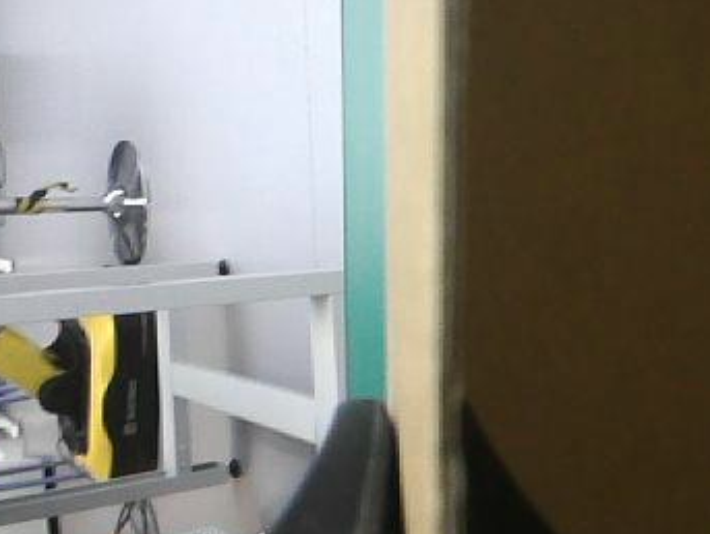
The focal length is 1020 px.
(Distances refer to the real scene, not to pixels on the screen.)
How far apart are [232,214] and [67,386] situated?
3.457 feet

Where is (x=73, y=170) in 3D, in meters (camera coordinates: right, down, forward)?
(-1.030, -0.356, 3.795)

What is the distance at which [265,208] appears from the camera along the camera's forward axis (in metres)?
2.50

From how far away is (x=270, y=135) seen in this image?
2459mm

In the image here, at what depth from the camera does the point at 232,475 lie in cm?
290.4

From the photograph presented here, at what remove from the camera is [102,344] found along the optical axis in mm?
3117

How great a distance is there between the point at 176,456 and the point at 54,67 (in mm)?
1711

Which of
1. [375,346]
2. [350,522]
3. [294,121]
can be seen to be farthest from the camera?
[294,121]

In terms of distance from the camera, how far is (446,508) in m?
0.09

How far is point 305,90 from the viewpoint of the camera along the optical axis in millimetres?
2293

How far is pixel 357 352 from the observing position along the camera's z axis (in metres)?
0.56

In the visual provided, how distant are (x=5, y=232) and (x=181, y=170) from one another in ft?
6.90

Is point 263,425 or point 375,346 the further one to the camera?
point 263,425

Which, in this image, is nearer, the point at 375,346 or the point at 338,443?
the point at 338,443

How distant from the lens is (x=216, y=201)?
2.75 meters

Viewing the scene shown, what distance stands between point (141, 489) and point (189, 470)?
0.14 meters

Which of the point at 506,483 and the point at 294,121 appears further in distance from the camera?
the point at 294,121

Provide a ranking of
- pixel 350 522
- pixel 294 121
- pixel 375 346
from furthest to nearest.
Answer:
pixel 294 121, pixel 375 346, pixel 350 522

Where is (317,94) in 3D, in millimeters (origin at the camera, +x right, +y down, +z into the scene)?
(-82, -382, 2241)

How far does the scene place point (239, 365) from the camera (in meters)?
2.70

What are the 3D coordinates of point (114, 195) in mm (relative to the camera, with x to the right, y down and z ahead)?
(-787, -237, 3395)

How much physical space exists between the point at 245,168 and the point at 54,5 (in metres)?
1.67

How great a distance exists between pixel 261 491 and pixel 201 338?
45.3cm
